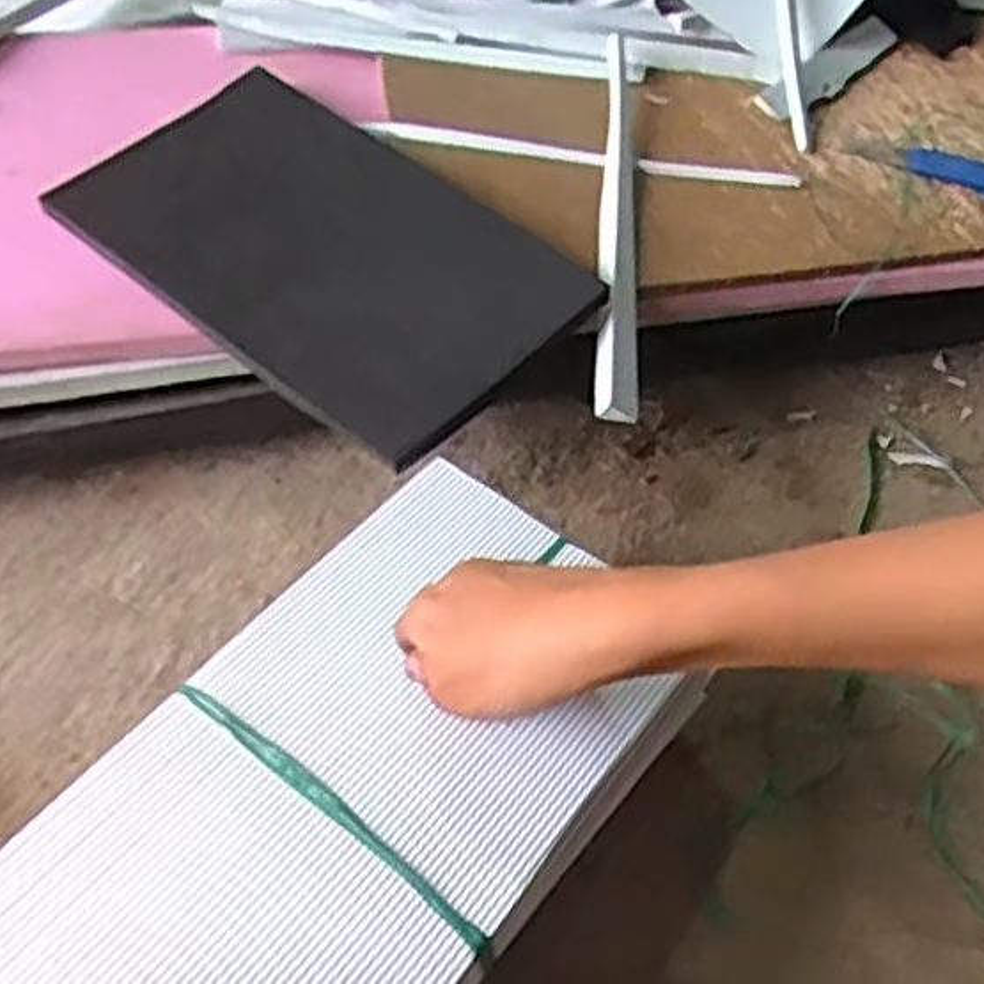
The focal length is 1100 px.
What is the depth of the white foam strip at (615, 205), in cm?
62.8
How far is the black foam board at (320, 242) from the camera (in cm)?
59.5
